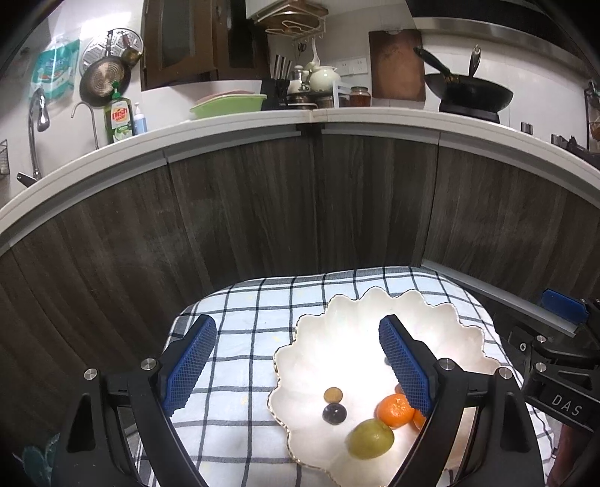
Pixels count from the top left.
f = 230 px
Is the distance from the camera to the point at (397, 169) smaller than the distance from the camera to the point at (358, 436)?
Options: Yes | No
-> No
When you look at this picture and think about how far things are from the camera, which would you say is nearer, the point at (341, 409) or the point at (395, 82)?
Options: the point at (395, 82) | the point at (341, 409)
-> the point at (341, 409)
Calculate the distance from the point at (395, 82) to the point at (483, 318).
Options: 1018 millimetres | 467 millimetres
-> 1018 millimetres
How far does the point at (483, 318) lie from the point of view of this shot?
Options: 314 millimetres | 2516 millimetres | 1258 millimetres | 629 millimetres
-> 314 millimetres
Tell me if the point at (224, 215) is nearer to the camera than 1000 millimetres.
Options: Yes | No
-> Yes
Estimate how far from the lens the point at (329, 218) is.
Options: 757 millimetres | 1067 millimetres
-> 757 millimetres
